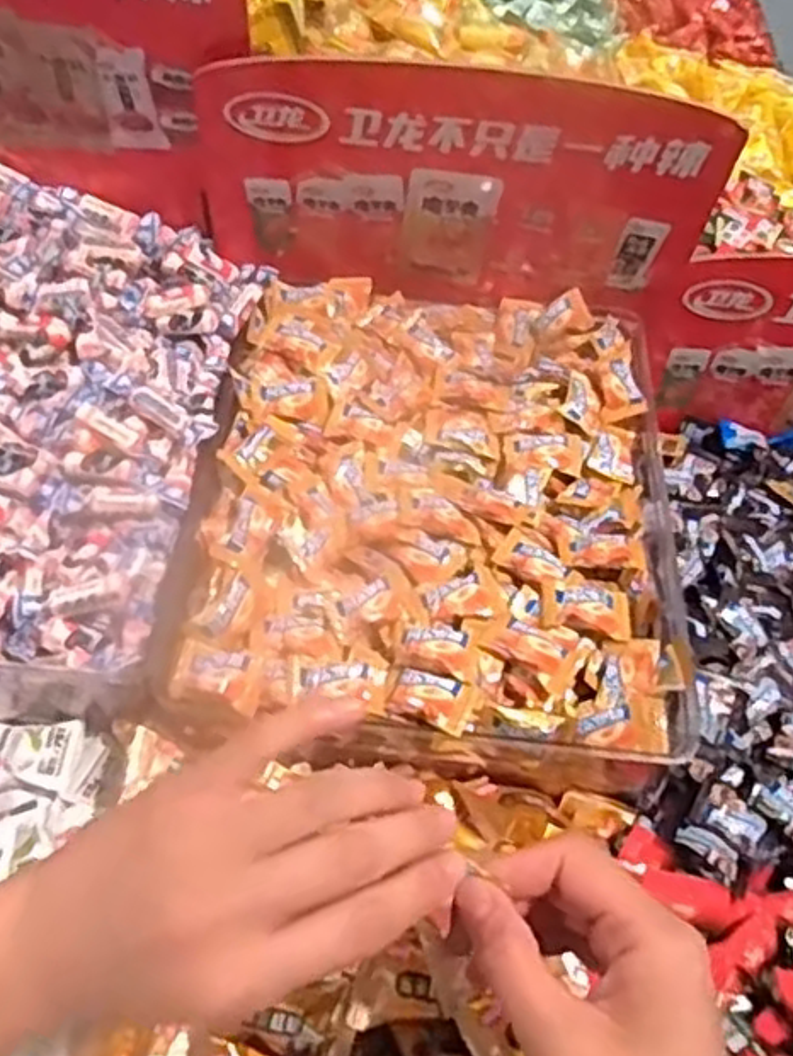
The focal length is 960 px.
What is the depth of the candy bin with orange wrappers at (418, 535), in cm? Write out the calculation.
Edge pixels: (143, 668), (694, 668)
Physical span ≈ 30.6 cm
Span in pixels = 694 − 143 = 551 px
Distance = focal length × physical span / span in pixels = 960 × 30.6 / 551 = 53.3 cm
